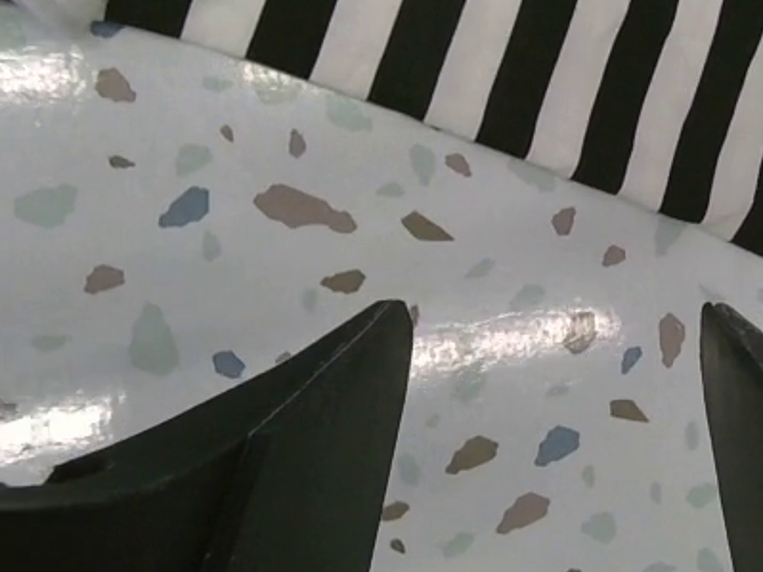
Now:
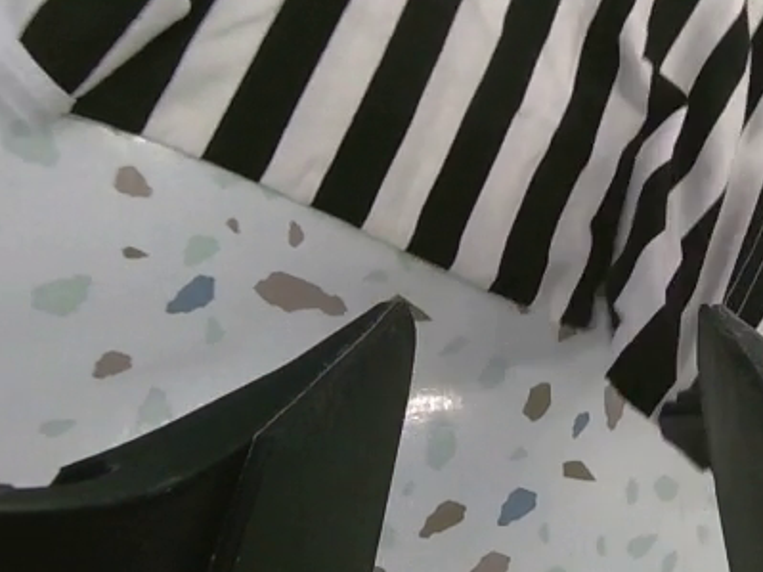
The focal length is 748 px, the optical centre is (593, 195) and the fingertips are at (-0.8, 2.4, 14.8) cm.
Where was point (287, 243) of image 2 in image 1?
[288, 154]
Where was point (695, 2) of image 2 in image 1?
out of view
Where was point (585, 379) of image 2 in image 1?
[636, 309]
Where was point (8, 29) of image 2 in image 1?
out of view
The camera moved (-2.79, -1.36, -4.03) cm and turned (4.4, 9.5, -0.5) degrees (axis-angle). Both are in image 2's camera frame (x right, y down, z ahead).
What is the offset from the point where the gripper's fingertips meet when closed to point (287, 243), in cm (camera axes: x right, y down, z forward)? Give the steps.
Match in image 1: (288, 154)
Lens distortion: small
Corrected for the turn = (288, 154) rotated by (-4.4, -9.5, 0.5) degrees = (132, 207)
Parallax in x = 132 − 287 = -155 px
Pixels from centre = 132 − 593 = -461 px
Depth = (focal length × move right − pixels from centre × move ahead) ÷ parallax = (748 × (-2.79) − (-461) × (-4.03)) ÷ (-155) = (-2086.92 − 1857.83) ÷ (-155) = -3944.75 ÷ (-155) = 25.4 cm
Right of the camera = (x − centre x) × depth ÷ focal length = (287 − 593) × 25.4 ÷ 748 = -10.4 cm
Down from the camera = (y − centre y) × depth ÷ focal length = (243 − 195) × 25.4 ÷ 748 = 1.6 cm
From the fingertips = (right, down, depth) − fingertips = (-10.4, 1.6, 25.4) − (-0.8, 2.4, 14.8) = (-9.6, -0.8, 10.6) cm
Between the fingers? no
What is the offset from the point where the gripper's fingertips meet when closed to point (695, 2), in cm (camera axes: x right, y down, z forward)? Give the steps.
Match in image 1: out of view, so can't triangulate
Depth by eye ≈ 34.9 cm
Right of the camera = (x − centre x) × depth ÷ focal length = (695 − 593) × 34.9 ÷ 748 = 4.8 cm
Down from the camera = (y − centre y) × depth ÷ focal length = (2 − 195) × 34.9 ÷ 748 = -9.0 cm
From the fingertips = (right, down, depth) − fingertips = (4.8, -9.0, 34.9) − (-0.8, 2.4, 14.8) = (5.6, -11.4, 20.1) cm
Between the fingers? no
